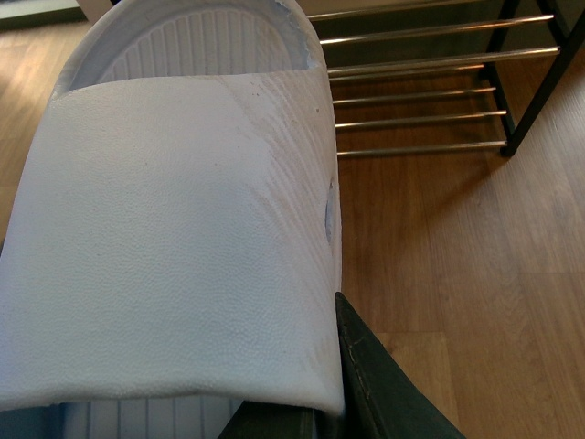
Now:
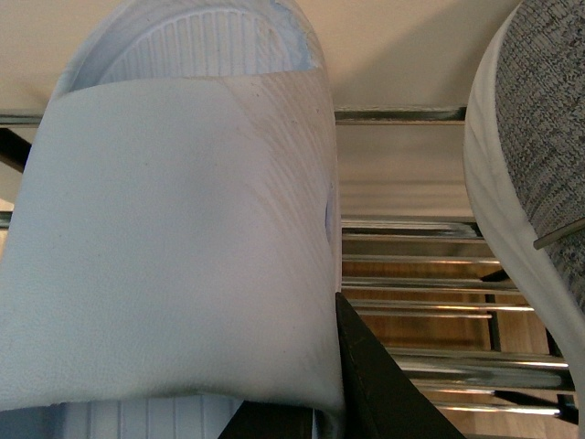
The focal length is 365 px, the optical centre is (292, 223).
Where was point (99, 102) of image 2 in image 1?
moved
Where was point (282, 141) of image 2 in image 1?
moved
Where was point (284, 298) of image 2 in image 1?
moved
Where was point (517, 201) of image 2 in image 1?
out of view
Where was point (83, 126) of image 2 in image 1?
moved
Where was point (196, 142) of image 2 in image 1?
moved
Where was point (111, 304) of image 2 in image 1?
moved
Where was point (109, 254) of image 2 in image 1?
moved
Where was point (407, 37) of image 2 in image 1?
out of view
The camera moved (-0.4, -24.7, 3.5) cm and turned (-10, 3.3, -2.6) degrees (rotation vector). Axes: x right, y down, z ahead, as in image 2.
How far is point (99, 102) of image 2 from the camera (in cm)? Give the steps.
Same point in image 1: it moved, so can't triangulate
Depth ≈ 8.6 cm
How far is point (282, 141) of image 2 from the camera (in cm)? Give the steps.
Same point in image 1: it moved, so can't triangulate
Depth ≈ 8.0 cm
